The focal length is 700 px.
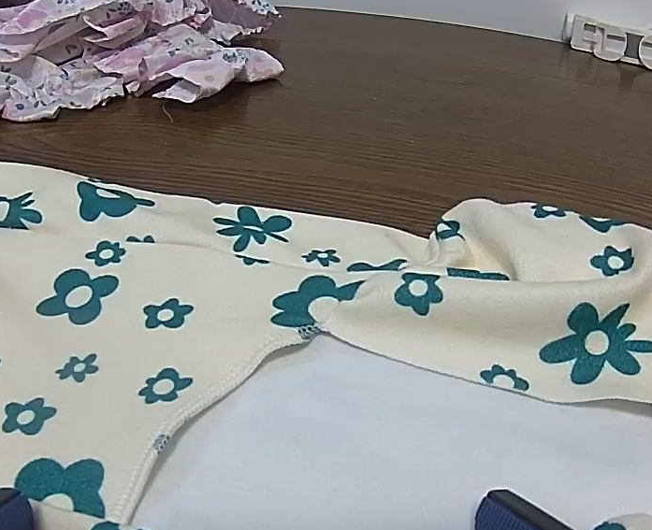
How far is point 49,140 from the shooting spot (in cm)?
34.4

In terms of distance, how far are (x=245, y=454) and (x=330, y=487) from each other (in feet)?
0.08

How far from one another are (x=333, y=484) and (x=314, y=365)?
4.4 cm

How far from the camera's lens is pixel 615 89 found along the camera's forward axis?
0.47 metres

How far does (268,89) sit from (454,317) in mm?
255

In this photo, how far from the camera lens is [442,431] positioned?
18.2 cm

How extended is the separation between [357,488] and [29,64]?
364 millimetres

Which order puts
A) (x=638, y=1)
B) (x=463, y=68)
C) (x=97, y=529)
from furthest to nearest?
(x=638, y=1) → (x=463, y=68) → (x=97, y=529)

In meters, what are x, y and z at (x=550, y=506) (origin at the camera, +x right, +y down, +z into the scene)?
(0.057, 0.059, 0.161)

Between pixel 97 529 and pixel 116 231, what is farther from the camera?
pixel 116 231

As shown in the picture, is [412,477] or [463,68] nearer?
[412,477]

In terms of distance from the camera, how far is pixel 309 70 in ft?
1.49

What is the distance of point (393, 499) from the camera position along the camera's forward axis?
0.16 meters

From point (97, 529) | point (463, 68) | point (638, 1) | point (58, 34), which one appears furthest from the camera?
point (638, 1)

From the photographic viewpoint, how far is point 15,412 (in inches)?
6.95

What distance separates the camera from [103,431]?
173 millimetres

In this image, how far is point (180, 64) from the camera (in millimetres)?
398

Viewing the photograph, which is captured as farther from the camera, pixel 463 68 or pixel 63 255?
pixel 463 68

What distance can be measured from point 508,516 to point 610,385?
3.31 inches

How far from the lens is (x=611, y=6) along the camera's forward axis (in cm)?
56.7

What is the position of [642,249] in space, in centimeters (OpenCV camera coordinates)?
(10.3, -0.7, 21.1)

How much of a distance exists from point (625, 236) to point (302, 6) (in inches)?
19.91

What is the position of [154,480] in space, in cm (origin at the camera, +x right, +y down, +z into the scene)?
(-4.1, 5.3, 16.2)
